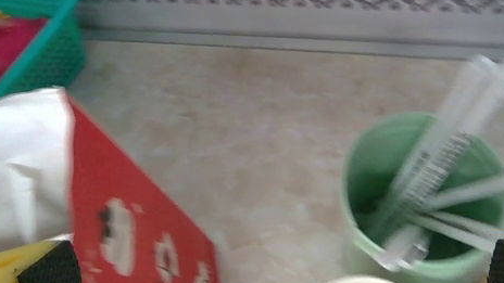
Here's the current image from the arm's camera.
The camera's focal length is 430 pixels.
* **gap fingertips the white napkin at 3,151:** 8.4 in
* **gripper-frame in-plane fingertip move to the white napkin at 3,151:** 6.1 in left, then 2.2 in down
